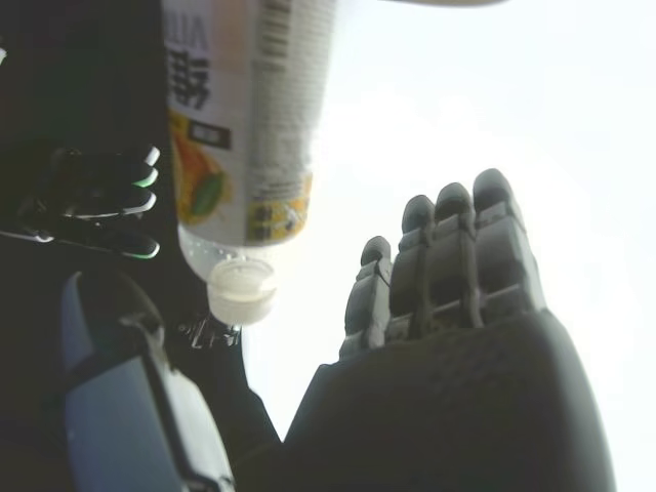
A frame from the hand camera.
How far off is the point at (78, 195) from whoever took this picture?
It's about 22.4 cm away.
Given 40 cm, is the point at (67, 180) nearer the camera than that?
yep
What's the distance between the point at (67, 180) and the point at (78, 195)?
The distance is about 1.4 cm.
